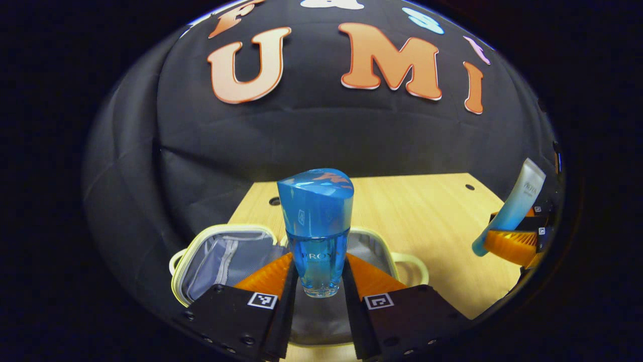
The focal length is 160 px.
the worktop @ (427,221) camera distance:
41 centimeters
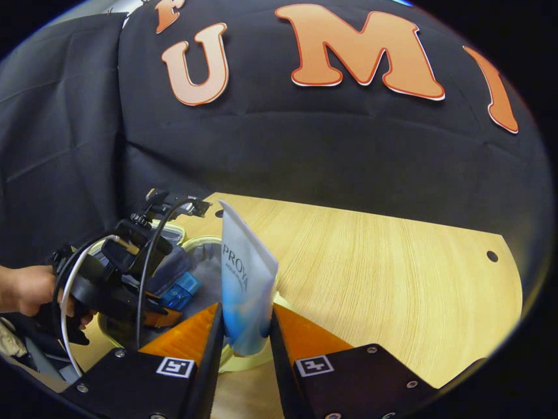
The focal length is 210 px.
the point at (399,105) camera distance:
35 centimeters
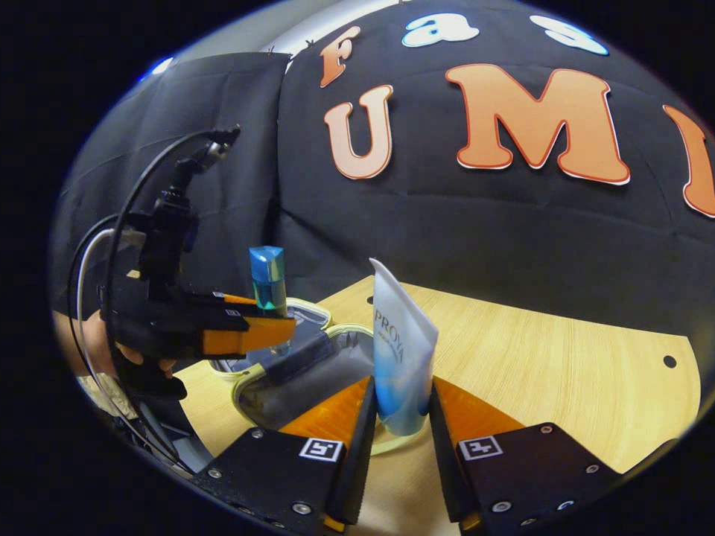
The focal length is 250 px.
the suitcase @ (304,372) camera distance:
41 centimeters
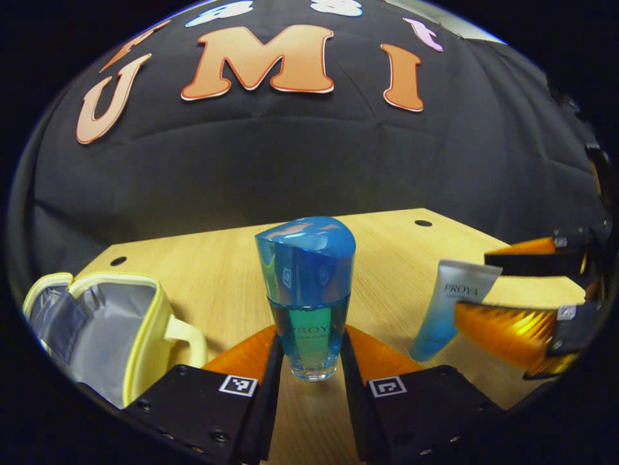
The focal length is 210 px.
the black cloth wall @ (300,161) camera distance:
49 centimeters
